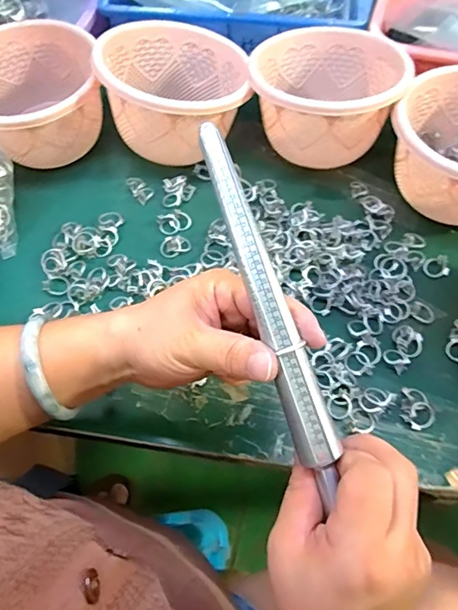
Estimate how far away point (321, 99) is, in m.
0.416
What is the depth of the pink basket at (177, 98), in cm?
46.4
